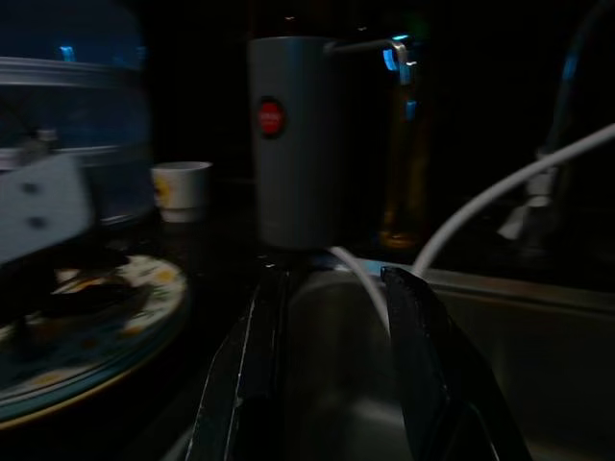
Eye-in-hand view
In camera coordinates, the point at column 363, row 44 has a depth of 402 millimetres.
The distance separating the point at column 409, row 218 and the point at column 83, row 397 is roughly 396 millimetres.
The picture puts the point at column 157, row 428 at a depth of 229 millimetres.
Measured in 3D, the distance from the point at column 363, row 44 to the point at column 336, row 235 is 226 millimetres.
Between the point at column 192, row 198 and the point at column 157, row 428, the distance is 392 millimetres.
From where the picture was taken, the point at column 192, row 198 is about 579 millimetres away.
